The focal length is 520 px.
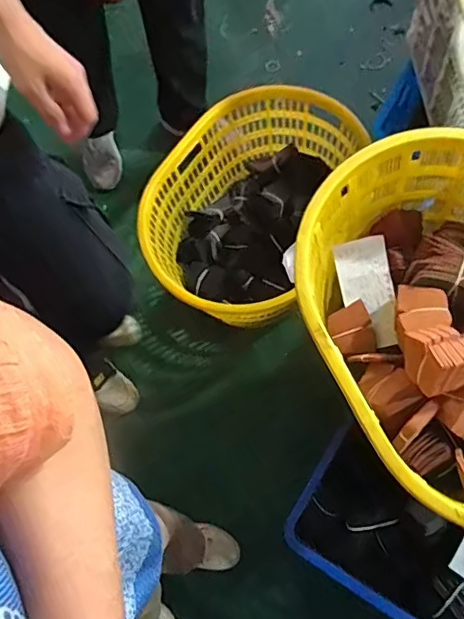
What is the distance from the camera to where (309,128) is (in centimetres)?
139.9

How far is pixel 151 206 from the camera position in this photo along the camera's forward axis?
1.262 meters

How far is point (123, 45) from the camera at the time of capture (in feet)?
5.623

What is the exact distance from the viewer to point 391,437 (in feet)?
2.590

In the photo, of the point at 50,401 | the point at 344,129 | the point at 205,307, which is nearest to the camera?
the point at 50,401

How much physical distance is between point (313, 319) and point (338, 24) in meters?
1.388

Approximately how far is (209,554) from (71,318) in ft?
2.132

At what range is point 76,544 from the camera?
0.947ft

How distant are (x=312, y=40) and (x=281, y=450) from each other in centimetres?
132.1

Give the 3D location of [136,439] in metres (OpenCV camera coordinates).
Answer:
(-0.239, 0.338, 1.358)

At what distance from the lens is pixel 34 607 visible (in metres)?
0.278

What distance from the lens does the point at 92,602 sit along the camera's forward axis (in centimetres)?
28.1

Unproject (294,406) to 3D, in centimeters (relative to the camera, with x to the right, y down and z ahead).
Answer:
(16.2, 24.8, 128.9)

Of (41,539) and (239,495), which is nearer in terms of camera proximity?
(41,539)

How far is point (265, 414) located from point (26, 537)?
3.467ft

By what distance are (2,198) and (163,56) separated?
81.8 centimetres

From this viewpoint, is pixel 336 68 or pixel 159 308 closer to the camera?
pixel 159 308

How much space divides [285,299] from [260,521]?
0.542 meters

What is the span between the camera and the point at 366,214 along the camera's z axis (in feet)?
3.121

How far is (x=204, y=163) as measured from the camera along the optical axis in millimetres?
1401

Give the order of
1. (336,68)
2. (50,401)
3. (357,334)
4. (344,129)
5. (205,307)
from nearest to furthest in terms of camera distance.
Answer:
(50,401) → (357,334) → (205,307) → (344,129) → (336,68)

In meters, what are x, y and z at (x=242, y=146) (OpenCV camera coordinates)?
(0.037, -0.434, 1.455)

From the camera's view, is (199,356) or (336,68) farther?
(336,68)
